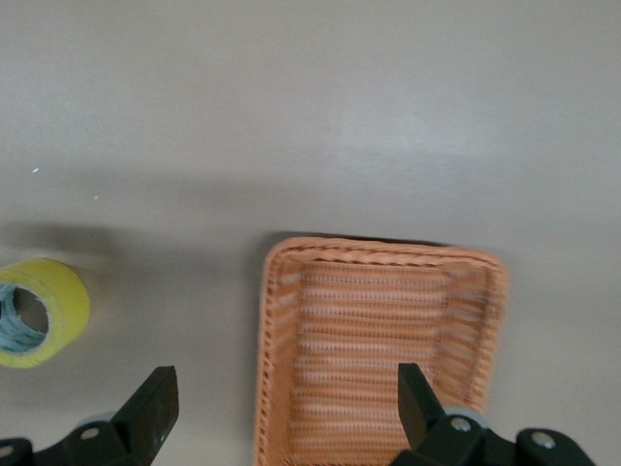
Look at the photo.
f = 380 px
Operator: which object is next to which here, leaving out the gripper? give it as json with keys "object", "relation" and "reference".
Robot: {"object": "yellow tape roll", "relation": "to the left of", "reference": "woven basket"}
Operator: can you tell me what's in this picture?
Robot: a roll of yellow tape and an empty orange-brown woven basket sit on a plain greyish surface, with two black gripper fingers poking in from the bottom edge.
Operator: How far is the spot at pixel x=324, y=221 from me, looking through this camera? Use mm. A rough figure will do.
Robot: 418
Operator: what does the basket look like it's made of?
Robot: it looks like woven wicker or a plastic made to look like it.
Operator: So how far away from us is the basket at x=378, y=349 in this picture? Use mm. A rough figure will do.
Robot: 446
